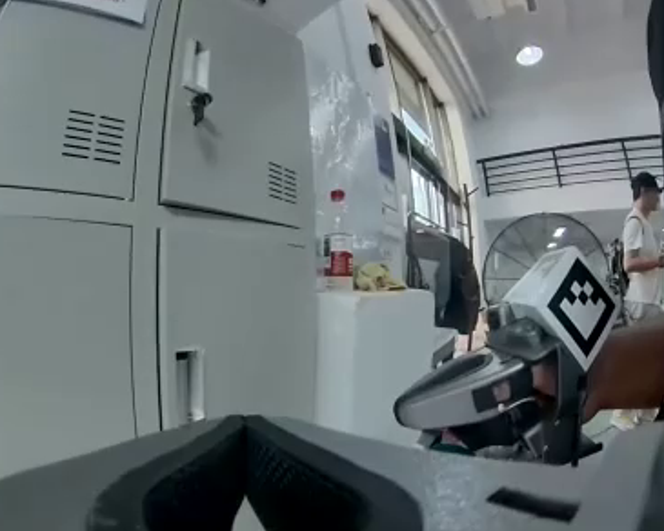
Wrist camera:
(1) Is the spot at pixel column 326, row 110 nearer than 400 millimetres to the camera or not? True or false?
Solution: False.
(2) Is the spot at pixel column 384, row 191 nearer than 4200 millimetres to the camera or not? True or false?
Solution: True.
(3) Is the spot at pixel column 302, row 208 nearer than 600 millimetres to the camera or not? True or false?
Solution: True.
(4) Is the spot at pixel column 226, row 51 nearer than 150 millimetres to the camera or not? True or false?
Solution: False.
